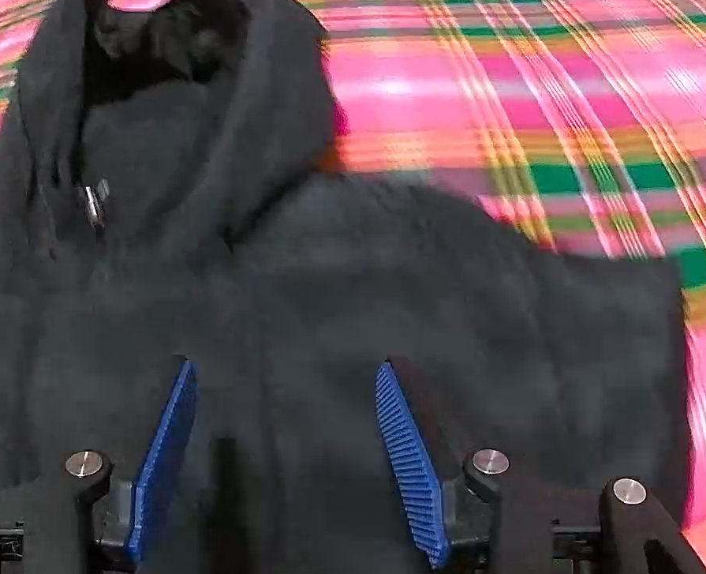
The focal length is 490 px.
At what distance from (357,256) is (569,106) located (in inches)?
9.35

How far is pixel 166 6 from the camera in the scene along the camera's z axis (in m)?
0.329

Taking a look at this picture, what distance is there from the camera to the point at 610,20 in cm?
39.4

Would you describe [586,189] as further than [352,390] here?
Yes

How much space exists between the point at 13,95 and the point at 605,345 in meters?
0.389

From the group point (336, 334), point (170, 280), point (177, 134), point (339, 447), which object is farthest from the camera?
point (177, 134)

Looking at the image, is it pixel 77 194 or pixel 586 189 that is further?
pixel 586 189

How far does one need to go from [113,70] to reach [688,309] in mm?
434

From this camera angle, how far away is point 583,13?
40.8cm

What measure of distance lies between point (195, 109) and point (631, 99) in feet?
1.107

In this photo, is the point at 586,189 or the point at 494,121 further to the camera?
the point at 494,121

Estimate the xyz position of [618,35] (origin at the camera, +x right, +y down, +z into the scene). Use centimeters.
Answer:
(27.3, -23.5, 37.9)

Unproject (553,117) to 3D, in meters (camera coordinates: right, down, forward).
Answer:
(0.154, -0.123, 0.328)

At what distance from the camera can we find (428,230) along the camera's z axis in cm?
22.6

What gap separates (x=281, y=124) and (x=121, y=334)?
131 millimetres

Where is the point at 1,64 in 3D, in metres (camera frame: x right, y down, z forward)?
(-0.464, -0.295, 0.473)

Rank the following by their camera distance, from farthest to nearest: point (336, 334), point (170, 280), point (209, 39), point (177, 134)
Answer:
point (209, 39) > point (177, 134) > point (170, 280) > point (336, 334)

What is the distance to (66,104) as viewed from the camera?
0.898 feet

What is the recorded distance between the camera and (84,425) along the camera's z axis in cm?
15.2

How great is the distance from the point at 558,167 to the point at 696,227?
108 millimetres

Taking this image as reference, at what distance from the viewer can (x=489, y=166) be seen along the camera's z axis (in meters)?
0.305

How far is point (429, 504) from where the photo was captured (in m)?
0.070

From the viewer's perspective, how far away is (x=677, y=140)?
0.300 metres
